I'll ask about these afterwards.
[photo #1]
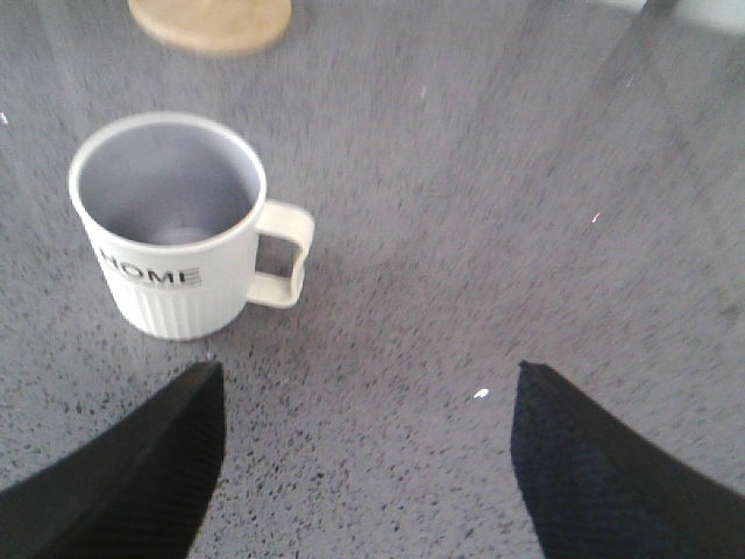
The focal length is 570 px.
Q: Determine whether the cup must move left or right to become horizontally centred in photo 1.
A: right
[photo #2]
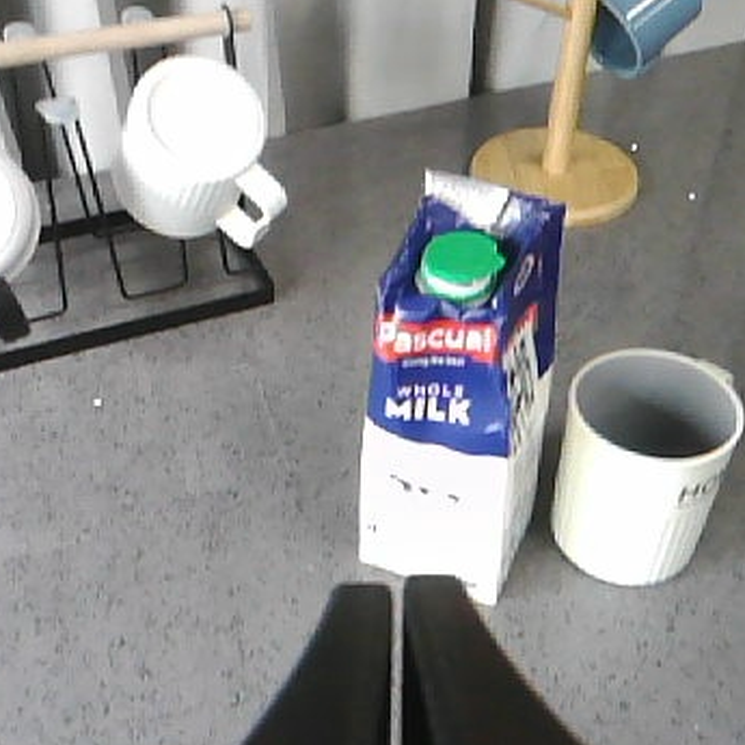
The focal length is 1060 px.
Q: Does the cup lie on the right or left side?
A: right
